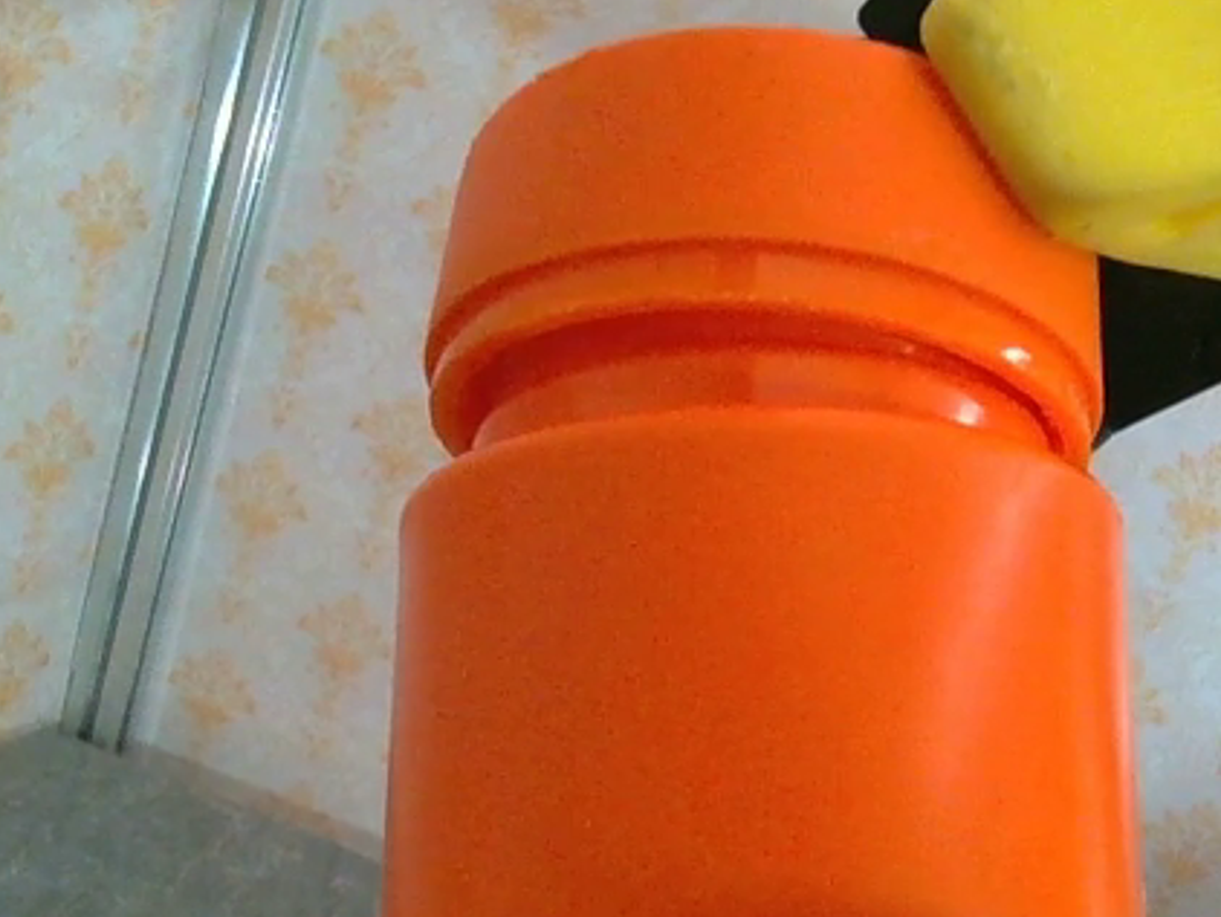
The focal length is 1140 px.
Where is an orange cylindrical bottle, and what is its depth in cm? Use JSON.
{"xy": [765, 892], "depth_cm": 5.8}
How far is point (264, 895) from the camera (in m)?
0.563
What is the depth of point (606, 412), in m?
0.068
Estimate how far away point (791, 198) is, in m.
0.066
